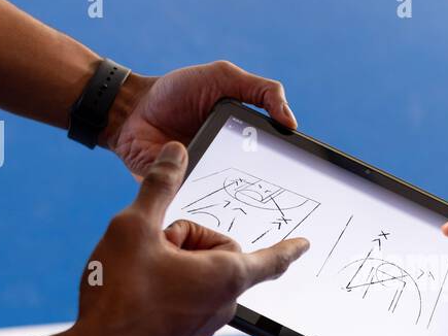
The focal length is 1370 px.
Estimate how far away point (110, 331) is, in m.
0.804
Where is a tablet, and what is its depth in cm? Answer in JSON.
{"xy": [351, 258], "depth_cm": 102.4}
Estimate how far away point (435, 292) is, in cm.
102.0
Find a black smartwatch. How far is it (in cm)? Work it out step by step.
Location: (96, 102)
Endpoints: (76, 141), (115, 63)
Size in the image = sqrt((115 - 76)^2 + (141 - 63)^2) = 87 px
Physical size ≈ 6.7 cm
Depth = focal length * physical size / size in the image = 1370 * 6.7 / 87 = 105.5 cm
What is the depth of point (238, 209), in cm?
102.9
